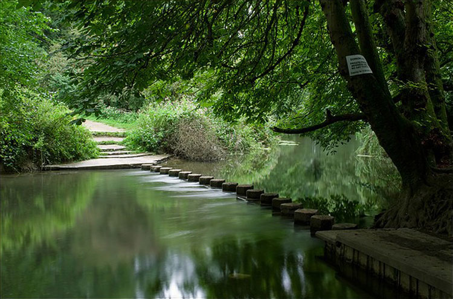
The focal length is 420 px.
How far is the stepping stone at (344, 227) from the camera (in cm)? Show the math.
Edge pixels: (331, 227), (357, 225)
Physical size ~ 38.7 cm
Size in the image = sqrt((357 - 331)**2 + (227 - 225)**2) = 26 px
Depth = focal length * physical size / size in the image = 420 * 38.7 / 26 = 625.2 cm
